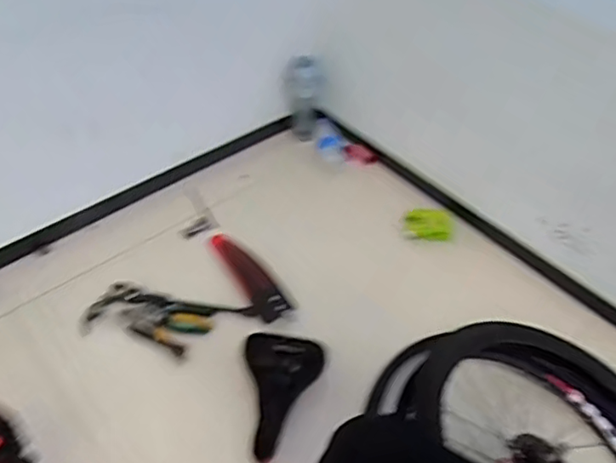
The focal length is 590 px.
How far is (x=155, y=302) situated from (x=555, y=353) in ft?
2.556

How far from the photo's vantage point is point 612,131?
1065 mm

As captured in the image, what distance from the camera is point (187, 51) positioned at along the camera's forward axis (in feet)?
4.691

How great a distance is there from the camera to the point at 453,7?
117.3cm

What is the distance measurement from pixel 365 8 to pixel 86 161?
70.8 cm

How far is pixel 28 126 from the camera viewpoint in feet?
3.982

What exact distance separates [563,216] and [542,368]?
320mm

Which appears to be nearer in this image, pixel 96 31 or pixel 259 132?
pixel 96 31

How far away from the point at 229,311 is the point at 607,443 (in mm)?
739

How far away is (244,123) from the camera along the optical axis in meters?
1.522

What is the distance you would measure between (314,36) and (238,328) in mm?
749

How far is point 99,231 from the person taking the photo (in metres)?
1.331

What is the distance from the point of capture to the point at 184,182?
55.50 inches

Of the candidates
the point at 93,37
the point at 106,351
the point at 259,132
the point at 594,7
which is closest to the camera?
the point at 594,7

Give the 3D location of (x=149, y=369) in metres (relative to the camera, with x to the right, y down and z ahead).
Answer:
(-0.294, 0.256, 1.087)

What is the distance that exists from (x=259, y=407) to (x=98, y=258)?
56.5 cm

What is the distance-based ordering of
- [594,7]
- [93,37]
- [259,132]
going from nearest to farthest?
[594,7] → [93,37] → [259,132]

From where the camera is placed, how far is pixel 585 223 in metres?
1.176

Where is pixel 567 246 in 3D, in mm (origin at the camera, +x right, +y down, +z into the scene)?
(548, 31, 1237)

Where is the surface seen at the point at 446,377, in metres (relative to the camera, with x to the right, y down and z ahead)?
(0.240, 0.253, 1.018)

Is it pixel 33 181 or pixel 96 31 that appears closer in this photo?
pixel 33 181

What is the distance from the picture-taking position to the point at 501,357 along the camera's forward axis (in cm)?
109.2

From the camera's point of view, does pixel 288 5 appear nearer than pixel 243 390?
No
